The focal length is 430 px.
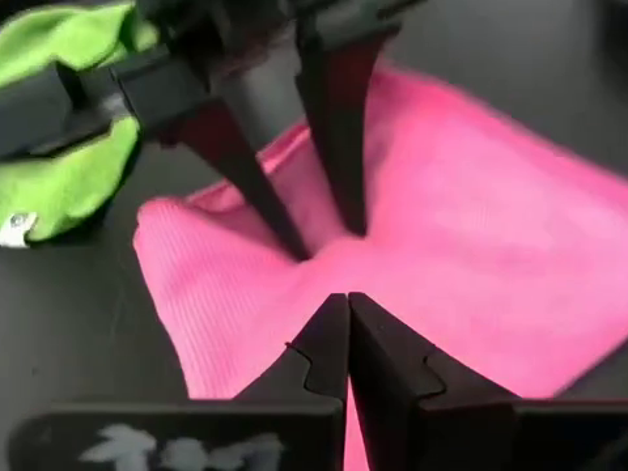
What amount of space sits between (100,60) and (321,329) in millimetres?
294

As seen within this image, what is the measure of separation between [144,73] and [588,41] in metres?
0.22

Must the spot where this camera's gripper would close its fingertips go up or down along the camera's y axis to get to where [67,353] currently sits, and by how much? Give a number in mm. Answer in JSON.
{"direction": "down", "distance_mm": 36}

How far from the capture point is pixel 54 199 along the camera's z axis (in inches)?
9.45

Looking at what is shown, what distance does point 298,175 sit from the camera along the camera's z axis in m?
0.20

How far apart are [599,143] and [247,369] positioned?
0.17m

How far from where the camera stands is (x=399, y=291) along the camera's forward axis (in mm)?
170

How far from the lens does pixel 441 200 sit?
0.612 ft

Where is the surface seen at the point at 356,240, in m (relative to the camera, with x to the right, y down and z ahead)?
(0.019, 0.002, 0.190)

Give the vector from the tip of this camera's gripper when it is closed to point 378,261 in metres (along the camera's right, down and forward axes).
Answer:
(0.019, -0.008, 0.071)

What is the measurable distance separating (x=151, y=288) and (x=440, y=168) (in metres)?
0.14

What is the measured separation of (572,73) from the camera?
208 millimetres

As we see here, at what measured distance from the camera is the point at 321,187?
19.8 centimetres

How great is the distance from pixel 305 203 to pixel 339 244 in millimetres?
25

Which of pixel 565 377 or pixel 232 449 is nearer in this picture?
pixel 232 449

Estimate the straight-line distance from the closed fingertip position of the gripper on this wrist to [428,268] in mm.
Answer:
74

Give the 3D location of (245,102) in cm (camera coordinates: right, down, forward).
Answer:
(-4.3, -8.3, 26.3)

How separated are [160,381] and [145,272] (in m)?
0.05

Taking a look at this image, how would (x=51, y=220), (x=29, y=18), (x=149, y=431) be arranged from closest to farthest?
(x=149, y=431)
(x=51, y=220)
(x=29, y=18)

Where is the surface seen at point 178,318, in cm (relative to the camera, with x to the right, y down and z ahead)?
(-5.7, 3.5, 17.6)

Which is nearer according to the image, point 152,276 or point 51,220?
point 152,276

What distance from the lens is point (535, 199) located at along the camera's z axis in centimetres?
17.5

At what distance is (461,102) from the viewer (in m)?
0.21

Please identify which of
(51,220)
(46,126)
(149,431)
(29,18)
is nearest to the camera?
(149,431)

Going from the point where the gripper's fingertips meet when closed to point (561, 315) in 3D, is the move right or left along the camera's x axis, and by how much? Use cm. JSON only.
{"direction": "right", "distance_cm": 7.9}

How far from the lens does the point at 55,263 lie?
22.6 cm
